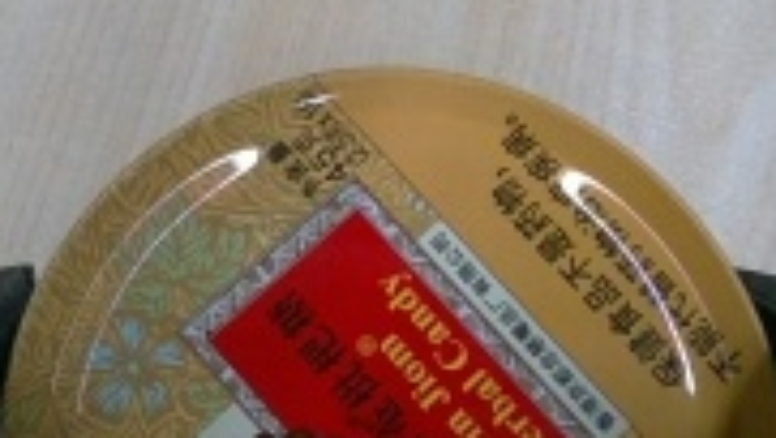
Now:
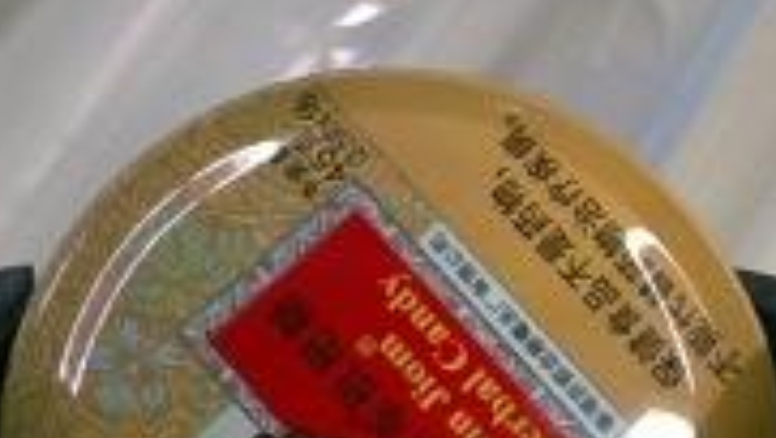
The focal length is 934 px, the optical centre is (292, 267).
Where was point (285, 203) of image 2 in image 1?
moved
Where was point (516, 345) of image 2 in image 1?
moved
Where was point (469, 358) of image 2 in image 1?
moved
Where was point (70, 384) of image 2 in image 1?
moved
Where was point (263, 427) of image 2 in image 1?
moved
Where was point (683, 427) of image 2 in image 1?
moved
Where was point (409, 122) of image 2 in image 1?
moved
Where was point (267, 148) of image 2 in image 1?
moved
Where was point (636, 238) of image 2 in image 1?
moved
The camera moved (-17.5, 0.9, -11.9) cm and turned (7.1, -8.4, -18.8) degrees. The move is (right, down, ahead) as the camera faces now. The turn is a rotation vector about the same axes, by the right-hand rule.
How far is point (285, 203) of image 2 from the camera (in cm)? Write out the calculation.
In image 1: it moved, so can't triangulate
Estimated depth ≈ 8.1 cm
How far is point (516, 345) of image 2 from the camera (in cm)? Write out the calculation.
In image 1: it moved, so can't triangulate
Estimated depth ≈ 7.9 cm
